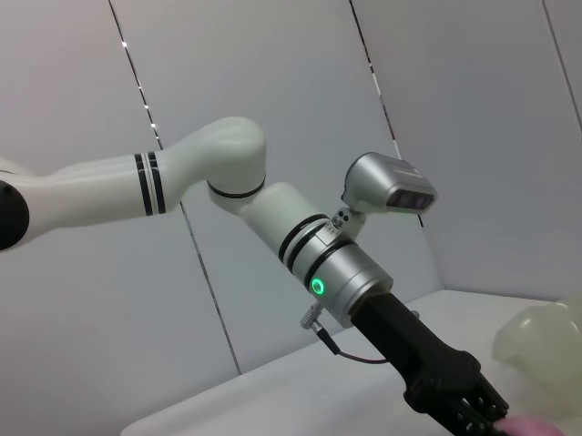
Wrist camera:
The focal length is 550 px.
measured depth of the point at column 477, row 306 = 86 cm
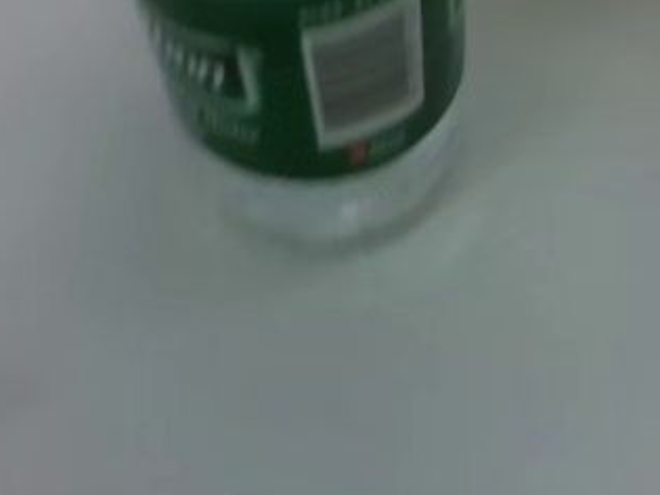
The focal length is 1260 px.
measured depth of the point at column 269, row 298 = 26 cm
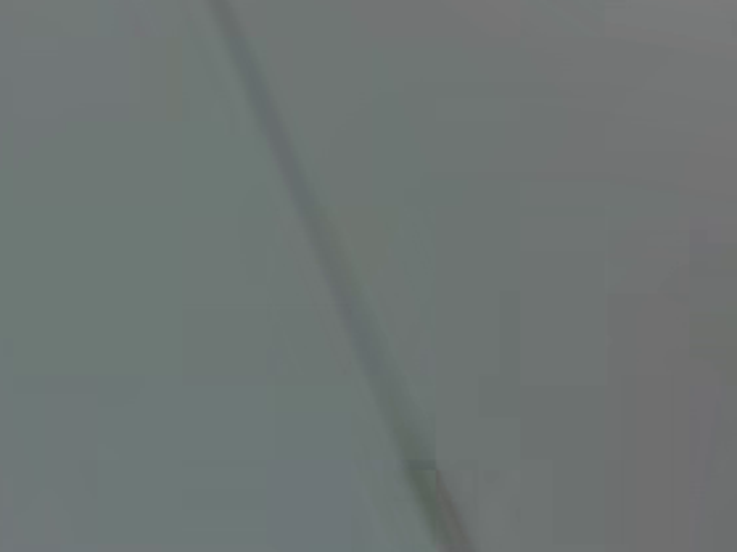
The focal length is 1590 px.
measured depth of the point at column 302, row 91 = 49 cm
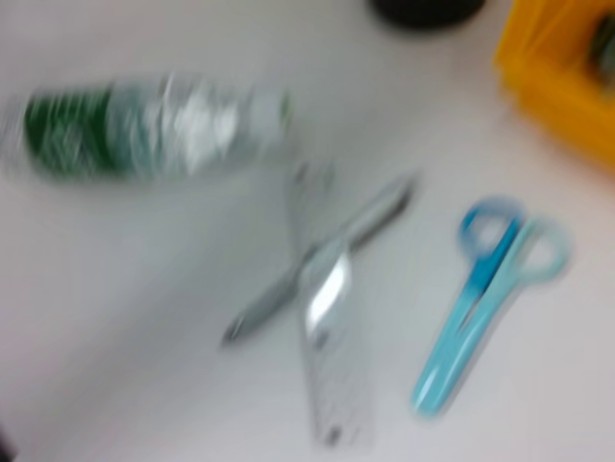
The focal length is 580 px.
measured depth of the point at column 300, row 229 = 32 cm
